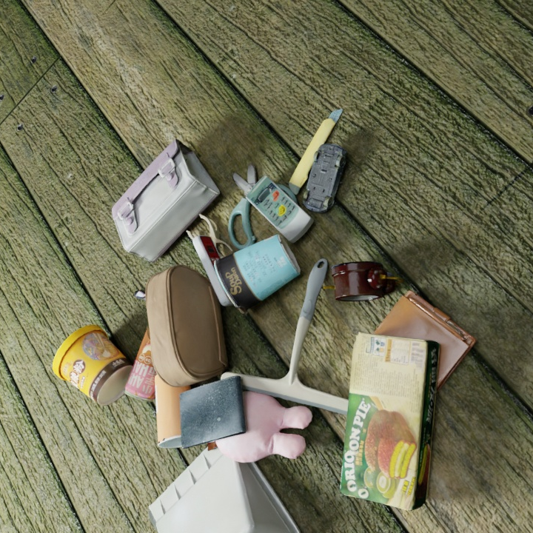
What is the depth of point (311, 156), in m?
1.200
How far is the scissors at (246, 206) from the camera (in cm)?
123.2
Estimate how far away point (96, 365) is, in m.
1.206
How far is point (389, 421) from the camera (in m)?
0.962
